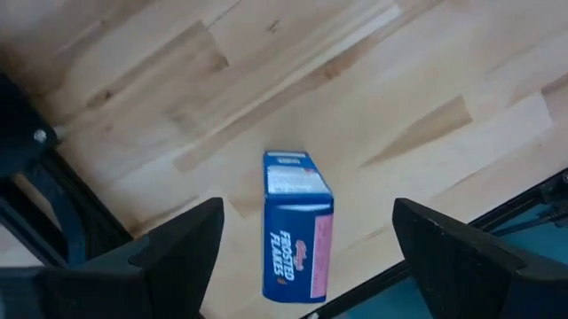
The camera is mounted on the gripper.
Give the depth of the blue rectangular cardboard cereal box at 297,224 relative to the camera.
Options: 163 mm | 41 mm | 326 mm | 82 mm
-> 163 mm
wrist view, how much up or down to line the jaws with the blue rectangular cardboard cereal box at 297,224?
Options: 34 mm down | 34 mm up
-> 34 mm down
